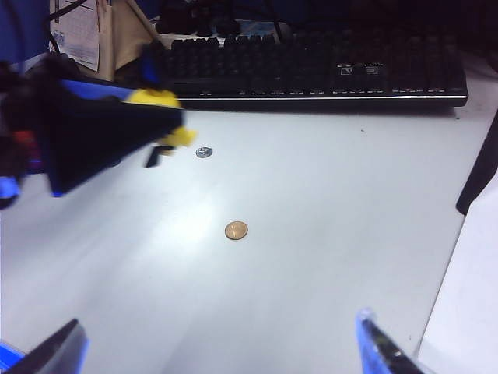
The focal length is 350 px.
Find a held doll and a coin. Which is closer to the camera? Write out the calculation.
Held doll: at (156, 97), depth ≈ 21.7 cm
Coin: at (235, 231), depth ≈ 30.6 cm
Compare the depths: 21.7 < 30.6
Answer: held doll
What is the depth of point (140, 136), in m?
0.210
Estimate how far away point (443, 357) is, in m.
0.214
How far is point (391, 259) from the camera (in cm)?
26.9
